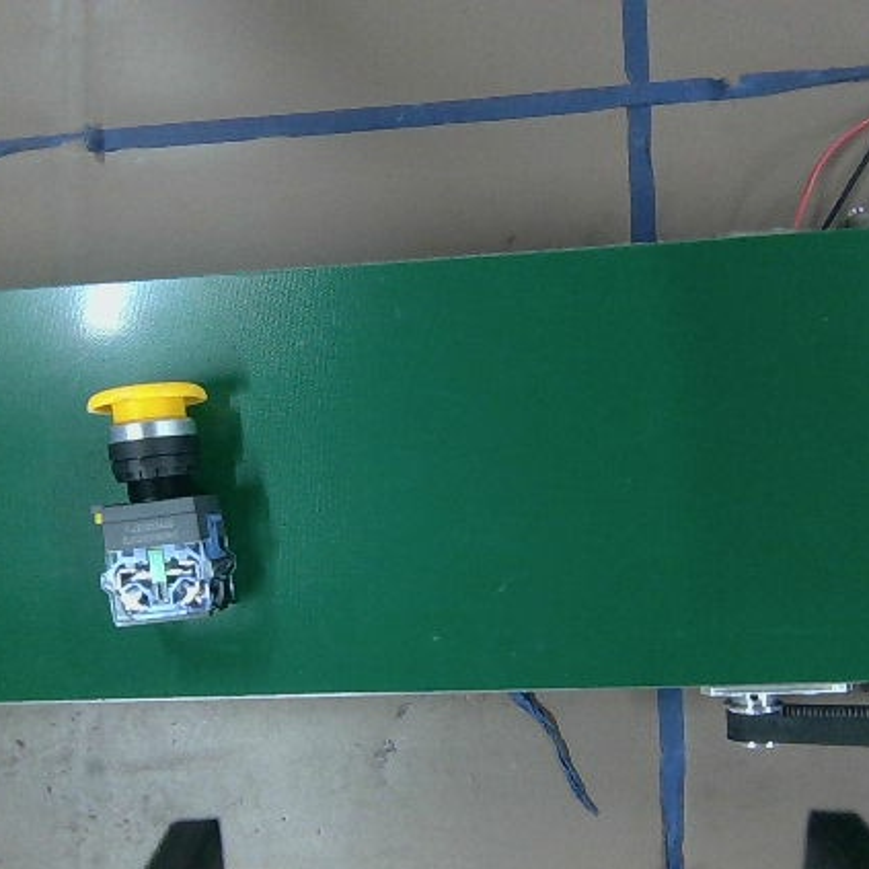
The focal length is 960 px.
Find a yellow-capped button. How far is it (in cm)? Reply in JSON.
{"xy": [138, 401], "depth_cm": 32.1}
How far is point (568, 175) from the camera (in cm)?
40.0
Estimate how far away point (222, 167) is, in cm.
41.5
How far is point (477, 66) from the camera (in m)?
0.405
